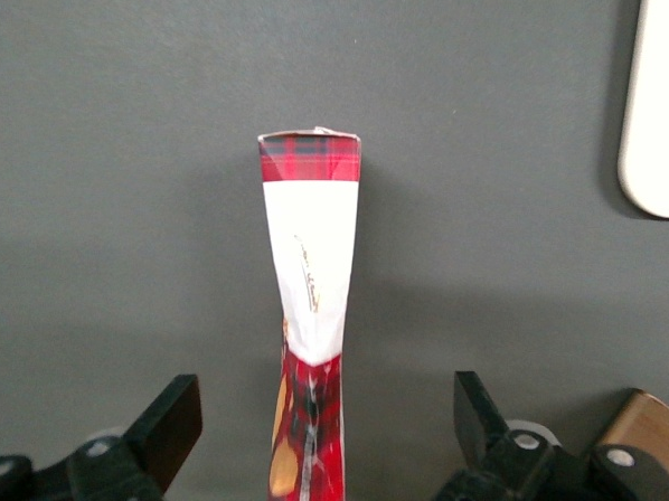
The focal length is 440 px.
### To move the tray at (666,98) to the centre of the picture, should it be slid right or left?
Left

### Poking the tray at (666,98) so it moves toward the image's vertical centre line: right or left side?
Right

